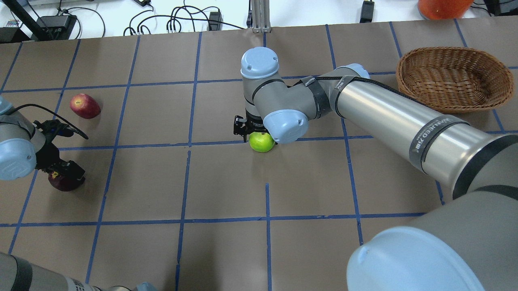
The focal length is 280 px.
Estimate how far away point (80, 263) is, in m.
0.77
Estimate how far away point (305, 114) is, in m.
0.53
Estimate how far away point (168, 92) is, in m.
0.98
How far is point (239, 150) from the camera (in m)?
0.87
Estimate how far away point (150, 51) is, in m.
1.06
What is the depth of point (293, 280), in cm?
71.6
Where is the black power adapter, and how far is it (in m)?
(213, 25), 1.167 m
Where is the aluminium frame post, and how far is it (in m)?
(260, 9), 0.974 m
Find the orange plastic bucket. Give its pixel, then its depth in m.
(430, 9), 1.118 m
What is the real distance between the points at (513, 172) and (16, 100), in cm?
133.1
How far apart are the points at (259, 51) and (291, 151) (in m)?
0.38
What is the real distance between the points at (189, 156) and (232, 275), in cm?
36.6
